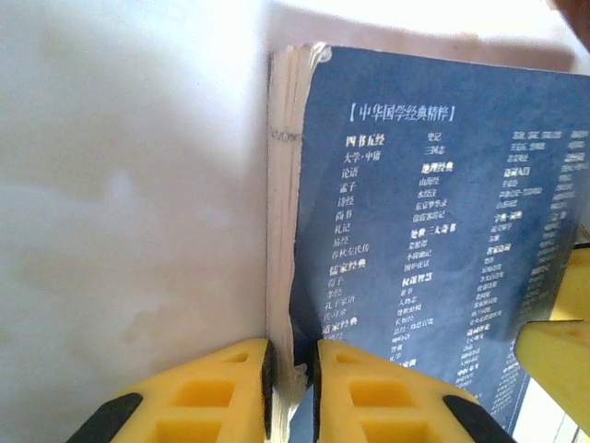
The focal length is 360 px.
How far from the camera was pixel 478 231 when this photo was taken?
0.348ft

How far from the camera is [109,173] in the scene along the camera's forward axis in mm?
61

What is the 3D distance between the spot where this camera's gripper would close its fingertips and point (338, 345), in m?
0.015

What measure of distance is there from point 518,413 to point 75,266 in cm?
19.1

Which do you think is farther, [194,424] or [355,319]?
[355,319]

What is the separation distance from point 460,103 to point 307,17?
0.041 metres

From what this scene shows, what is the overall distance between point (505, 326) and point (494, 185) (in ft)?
0.201

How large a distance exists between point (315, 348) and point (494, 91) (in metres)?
0.076

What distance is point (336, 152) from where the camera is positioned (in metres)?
0.073

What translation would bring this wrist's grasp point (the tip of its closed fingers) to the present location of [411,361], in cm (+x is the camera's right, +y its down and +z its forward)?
(3.7, 0.8, 1.7)

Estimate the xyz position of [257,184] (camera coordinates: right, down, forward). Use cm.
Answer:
(-0.7, -0.9, 7.7)

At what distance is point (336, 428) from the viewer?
0.184 ft

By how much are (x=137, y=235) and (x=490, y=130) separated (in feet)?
0.291

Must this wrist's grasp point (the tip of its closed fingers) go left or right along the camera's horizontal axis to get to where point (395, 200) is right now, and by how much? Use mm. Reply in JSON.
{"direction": "right", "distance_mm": 24}

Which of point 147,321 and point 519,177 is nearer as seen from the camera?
point 147,321

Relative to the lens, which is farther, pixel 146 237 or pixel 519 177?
pixel 519 177

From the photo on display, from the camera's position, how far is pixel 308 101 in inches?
2.60

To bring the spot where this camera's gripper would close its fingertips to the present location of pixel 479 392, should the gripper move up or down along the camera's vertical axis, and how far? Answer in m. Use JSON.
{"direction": "down", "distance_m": 0.030}

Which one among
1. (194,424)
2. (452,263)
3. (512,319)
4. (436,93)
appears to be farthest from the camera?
(512,319)

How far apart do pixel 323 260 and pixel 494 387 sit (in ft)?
0.368

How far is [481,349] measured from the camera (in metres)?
0.129

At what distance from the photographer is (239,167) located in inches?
2.90

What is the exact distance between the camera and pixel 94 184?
0.060m

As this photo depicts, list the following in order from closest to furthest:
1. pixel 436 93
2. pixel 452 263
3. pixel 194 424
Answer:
pixel 194 424
pixel 436 93
pixel 452 263

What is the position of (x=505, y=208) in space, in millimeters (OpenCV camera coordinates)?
(66, -5, 110)

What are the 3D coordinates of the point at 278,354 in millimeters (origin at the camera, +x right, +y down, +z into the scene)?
(-2, 31, 87)

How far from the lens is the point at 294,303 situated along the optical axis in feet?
0.266
